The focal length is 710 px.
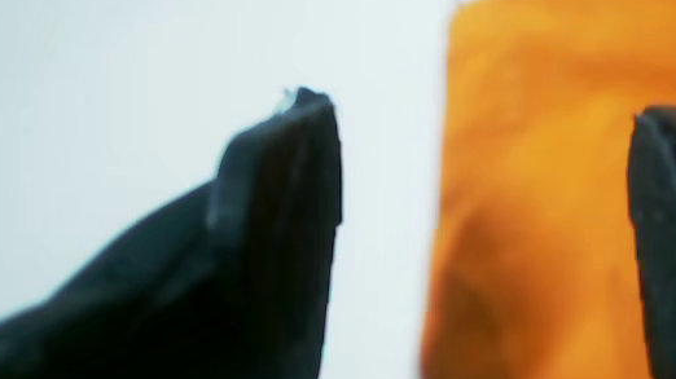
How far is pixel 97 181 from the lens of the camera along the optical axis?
0.299 meters

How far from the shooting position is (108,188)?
0.294 metres

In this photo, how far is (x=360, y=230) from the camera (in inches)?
8.49

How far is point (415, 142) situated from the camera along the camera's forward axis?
21.8cm

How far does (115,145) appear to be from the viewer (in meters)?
0.304

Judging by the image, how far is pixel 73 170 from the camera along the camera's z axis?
31.2cm

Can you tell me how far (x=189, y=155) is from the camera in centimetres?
27.6

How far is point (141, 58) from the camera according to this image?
0.321 metres
